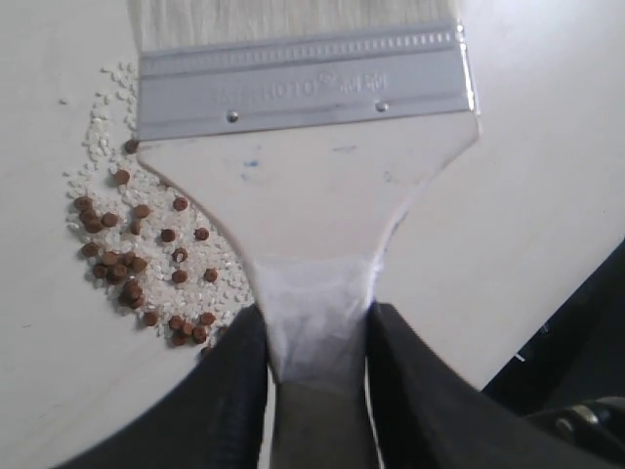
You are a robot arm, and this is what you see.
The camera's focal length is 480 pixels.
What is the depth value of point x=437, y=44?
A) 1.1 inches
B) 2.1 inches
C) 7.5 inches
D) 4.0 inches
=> D)
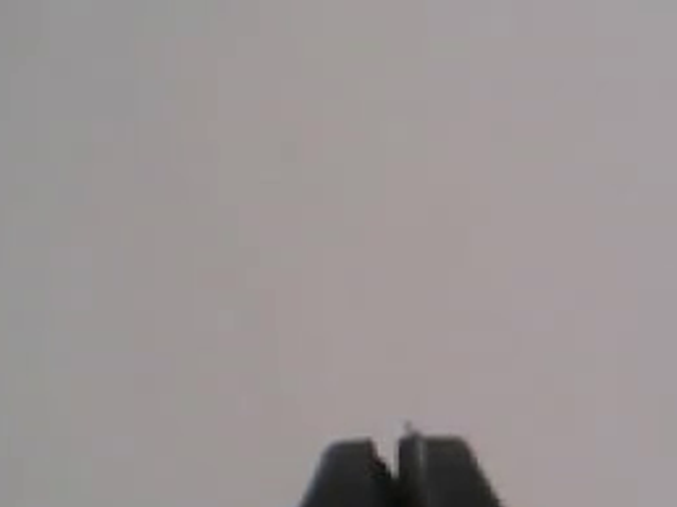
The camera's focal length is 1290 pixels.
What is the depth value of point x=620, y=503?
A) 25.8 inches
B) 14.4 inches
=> A)
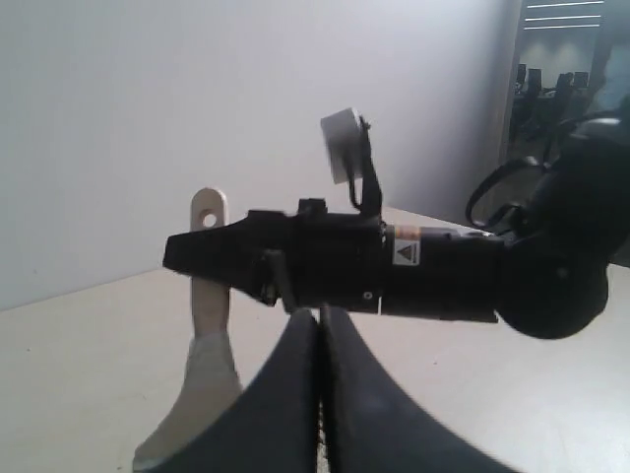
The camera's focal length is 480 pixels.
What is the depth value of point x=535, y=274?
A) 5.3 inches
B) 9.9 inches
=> B)
